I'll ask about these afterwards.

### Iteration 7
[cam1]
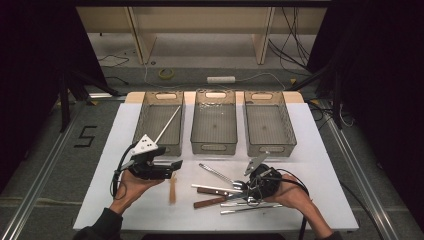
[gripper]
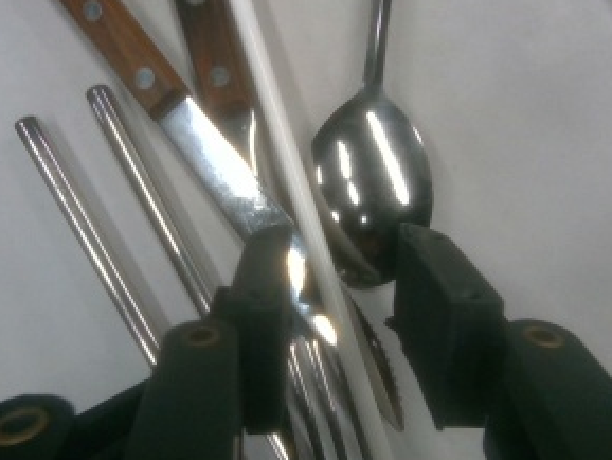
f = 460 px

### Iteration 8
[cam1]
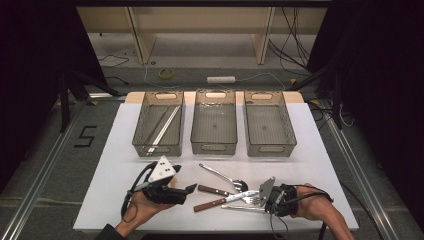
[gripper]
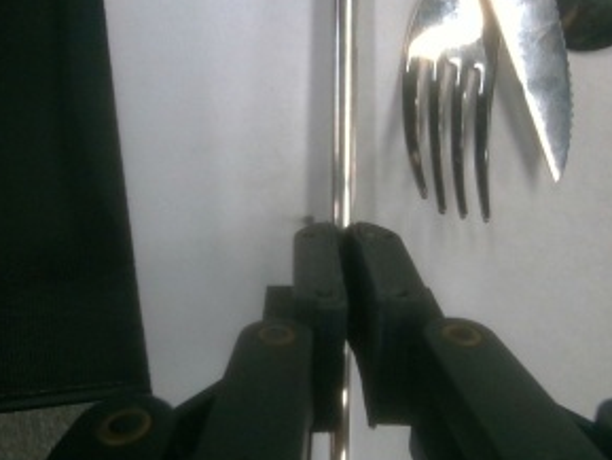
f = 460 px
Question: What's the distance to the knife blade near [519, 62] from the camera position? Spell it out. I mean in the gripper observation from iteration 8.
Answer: five inches

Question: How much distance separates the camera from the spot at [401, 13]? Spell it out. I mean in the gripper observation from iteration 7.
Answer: six inches

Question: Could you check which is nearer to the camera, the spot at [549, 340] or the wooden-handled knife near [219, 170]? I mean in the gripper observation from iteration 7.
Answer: the spot at [549, 340]

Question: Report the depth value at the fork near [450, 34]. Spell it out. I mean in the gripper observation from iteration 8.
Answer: five inches

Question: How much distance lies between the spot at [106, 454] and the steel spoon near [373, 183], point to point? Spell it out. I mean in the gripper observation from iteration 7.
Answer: four inches

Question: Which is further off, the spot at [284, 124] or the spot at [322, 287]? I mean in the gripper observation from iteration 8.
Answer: the spot at [284, 124]

